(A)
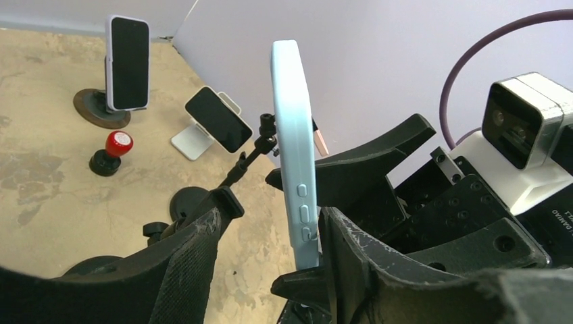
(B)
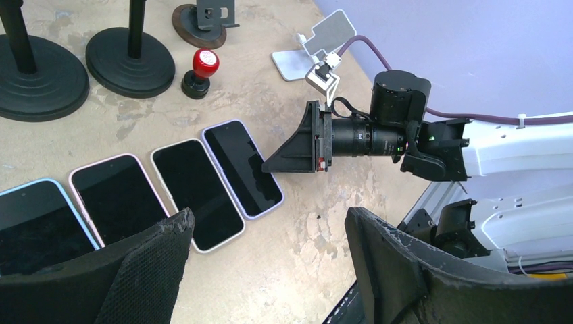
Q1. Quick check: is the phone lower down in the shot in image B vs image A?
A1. yes

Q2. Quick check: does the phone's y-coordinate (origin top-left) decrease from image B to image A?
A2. yes

